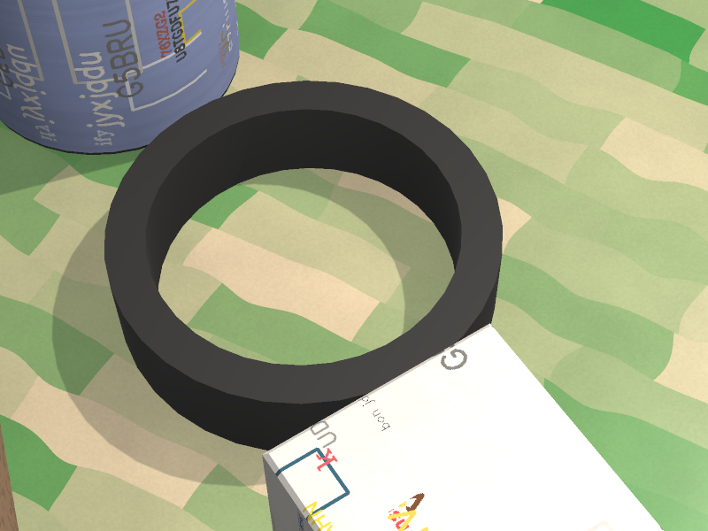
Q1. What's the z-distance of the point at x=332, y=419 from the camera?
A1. approximately 216 mm

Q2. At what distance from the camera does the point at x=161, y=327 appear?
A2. approximately 314 mm

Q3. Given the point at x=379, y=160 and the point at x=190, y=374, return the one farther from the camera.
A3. the point at x=379, y=160

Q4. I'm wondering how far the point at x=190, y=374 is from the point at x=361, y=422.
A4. approximately 98 mm

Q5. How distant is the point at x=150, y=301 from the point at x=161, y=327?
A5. approximately 8 mm

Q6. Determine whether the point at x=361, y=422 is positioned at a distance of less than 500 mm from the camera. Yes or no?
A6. yes

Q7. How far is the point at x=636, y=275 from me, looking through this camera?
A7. approximately 349 mm

